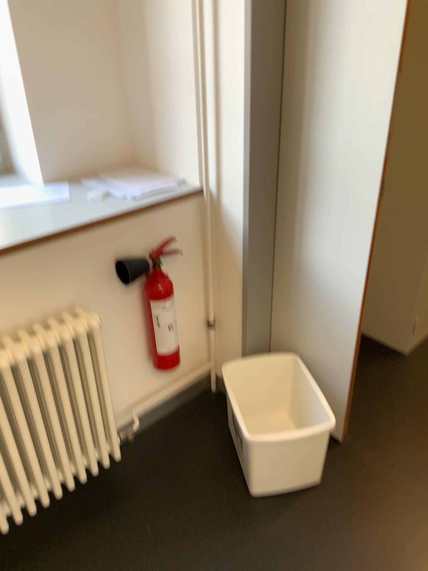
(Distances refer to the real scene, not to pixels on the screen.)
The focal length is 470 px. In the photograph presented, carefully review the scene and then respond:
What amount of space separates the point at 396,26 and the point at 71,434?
1.53 m

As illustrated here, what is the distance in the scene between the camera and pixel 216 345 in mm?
2121

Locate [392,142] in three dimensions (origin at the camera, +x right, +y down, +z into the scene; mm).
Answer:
(774, -589, 2045)

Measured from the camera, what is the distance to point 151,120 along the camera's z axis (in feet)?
6.08

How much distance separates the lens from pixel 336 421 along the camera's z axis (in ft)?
6.14

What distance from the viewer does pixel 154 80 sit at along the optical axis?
176 centimetres

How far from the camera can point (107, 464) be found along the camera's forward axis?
1.76m

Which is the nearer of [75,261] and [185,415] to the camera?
[75,261]

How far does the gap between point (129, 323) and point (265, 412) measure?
0.71m

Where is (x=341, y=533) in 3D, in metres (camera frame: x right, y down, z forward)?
(0.42, 0.84, 1.57)

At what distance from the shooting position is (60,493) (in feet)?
5.45

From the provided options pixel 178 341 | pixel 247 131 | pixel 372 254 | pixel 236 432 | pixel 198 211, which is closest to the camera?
pixel 247 131

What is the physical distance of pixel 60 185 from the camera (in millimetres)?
1828

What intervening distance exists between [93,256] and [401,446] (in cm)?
139

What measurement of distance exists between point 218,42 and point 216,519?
1.58 meters

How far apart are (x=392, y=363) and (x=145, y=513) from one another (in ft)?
4.50

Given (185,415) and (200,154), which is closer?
(200,154)

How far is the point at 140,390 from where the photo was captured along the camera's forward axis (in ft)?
6.40

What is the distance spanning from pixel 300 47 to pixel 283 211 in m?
0.54

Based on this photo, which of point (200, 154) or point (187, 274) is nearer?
point (200, 154)

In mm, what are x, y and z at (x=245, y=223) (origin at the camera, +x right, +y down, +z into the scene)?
(114, -199, 1673)

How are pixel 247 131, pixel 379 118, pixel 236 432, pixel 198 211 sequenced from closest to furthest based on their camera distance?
pixel 379 118 → pixel 247 131 → pixel 236 432 → pixel 198 211

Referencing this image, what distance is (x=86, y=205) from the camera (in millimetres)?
1584
